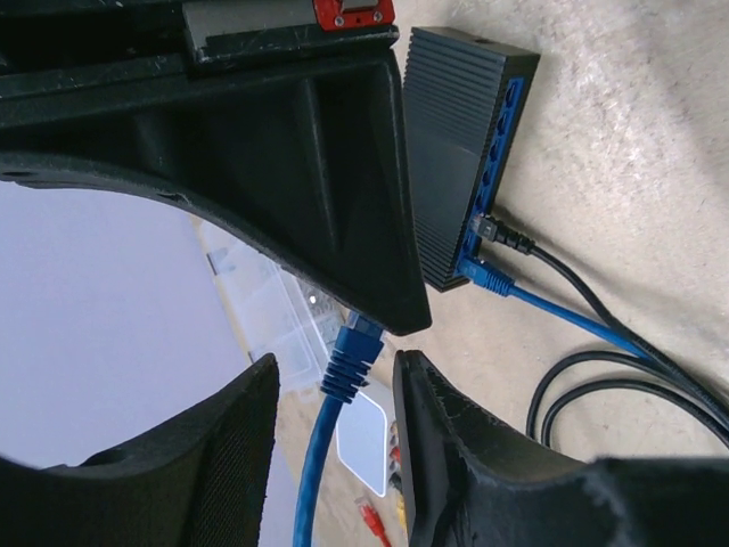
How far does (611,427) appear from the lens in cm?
26.9

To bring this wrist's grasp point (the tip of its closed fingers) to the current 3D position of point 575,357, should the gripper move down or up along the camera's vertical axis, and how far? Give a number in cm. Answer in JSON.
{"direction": "down", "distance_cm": 2.0}

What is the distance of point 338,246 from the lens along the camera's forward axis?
0.136 m

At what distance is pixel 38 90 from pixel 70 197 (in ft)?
1.934

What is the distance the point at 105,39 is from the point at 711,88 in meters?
0.215

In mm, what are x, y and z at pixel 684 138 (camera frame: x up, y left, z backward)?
(57, -136, -205)

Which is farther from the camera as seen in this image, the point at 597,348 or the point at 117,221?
the point at 117,221

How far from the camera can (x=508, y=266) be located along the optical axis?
292 mm

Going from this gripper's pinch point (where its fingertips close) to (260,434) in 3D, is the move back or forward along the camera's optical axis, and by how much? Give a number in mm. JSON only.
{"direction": "back", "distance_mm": 43}

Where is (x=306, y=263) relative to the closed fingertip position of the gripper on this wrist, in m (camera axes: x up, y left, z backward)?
(0.028, 0.010, 0.014)

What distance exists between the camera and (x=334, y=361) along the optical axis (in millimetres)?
151

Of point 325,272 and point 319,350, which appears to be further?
point 319,350

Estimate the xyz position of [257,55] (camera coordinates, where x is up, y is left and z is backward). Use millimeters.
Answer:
(49, 24, -110)

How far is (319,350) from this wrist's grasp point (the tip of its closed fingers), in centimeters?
27.9

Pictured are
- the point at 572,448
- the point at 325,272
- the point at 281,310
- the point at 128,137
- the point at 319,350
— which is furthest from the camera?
the point at 281,310

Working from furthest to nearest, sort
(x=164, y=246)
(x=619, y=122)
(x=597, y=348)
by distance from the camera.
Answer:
1. (x=164, y=246)
2. (x=597, y=348)
3. (x=619, y=122)

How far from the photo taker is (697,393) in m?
0.218

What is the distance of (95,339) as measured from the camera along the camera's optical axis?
0.581 meters

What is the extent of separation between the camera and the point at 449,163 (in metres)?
0.271

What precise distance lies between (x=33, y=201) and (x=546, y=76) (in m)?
0.594

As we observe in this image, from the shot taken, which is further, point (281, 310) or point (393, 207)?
point (281, 310)

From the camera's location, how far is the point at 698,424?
9.10 inches

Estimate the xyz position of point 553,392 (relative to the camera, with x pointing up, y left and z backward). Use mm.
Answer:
(-72, -113, -291)

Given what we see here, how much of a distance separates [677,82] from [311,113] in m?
0.169

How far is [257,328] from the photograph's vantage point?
0.498 meters

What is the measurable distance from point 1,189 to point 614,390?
65.7 centimetres

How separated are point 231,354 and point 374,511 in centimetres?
28.5
